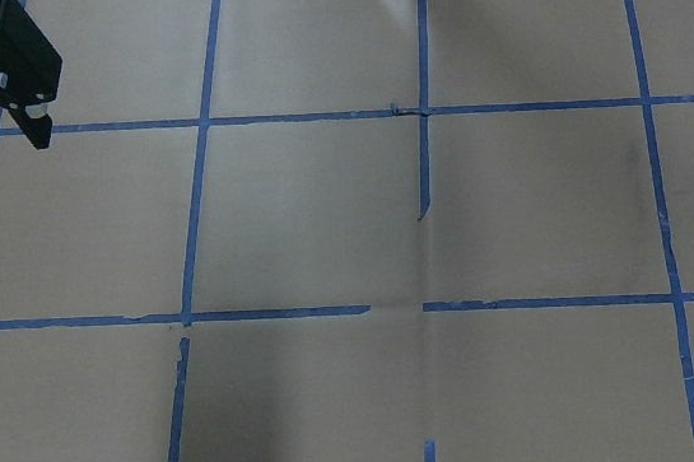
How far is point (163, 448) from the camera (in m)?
0.837
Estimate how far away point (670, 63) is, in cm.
98.9
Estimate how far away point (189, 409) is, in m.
0.854
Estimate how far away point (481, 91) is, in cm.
98.5
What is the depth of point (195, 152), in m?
0.981
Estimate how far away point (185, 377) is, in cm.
86.6
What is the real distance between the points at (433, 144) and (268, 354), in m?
0.292
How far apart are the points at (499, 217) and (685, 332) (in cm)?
21.9
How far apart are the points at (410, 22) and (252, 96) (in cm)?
20.4
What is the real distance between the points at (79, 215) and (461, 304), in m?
0.421
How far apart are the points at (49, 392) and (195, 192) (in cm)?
25.5
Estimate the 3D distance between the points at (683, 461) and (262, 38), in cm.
66.2
